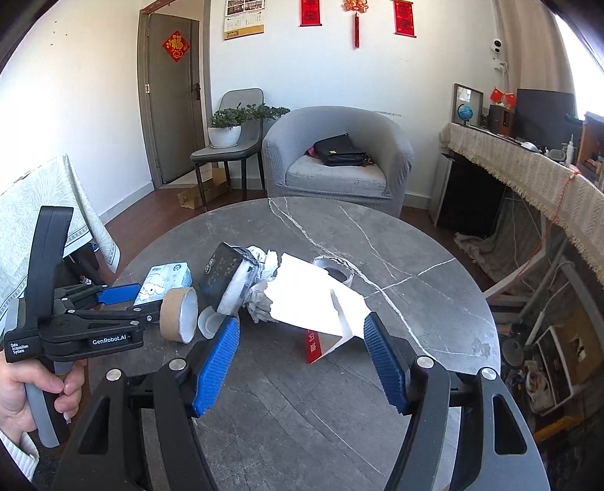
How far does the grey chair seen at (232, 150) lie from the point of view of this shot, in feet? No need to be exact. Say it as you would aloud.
four feet

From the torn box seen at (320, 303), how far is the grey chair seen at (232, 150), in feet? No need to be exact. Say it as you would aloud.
four feet

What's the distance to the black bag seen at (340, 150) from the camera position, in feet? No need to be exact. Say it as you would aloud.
four feet

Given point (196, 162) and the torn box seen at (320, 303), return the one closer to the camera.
the torn box seen at (320, 303)

